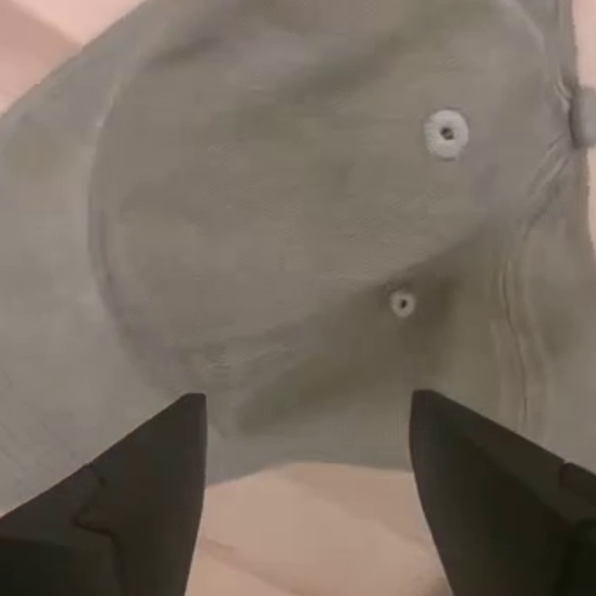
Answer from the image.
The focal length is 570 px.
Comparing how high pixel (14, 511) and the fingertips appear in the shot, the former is lower.
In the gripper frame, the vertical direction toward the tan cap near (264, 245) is up.
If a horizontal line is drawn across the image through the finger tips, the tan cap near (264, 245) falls above it.
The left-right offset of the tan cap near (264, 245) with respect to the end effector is 9 millimetres to the left.
